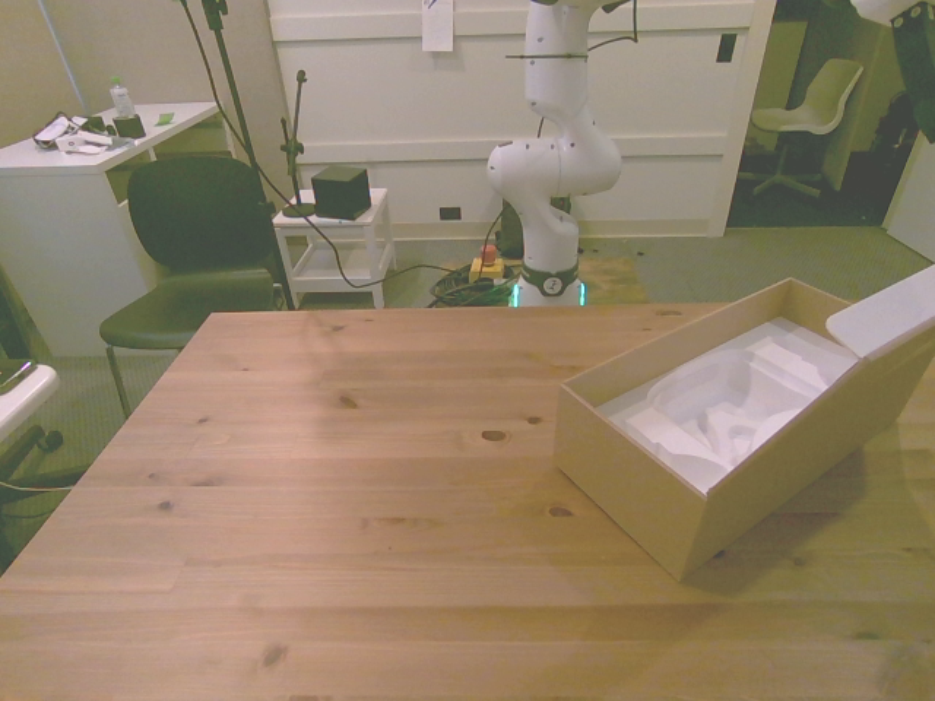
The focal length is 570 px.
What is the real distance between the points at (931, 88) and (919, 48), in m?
0.032
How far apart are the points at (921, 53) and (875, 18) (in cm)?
4.4
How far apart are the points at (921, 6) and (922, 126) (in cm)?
8.7
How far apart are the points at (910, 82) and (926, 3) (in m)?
0.056
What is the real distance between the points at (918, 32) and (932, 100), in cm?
5.3
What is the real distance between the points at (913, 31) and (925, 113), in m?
0.063
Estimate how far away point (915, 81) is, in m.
0.446
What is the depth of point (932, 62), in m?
0.434
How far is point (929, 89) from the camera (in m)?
0.439
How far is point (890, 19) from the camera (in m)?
0.453
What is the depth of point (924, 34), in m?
0.436
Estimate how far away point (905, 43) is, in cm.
44.8
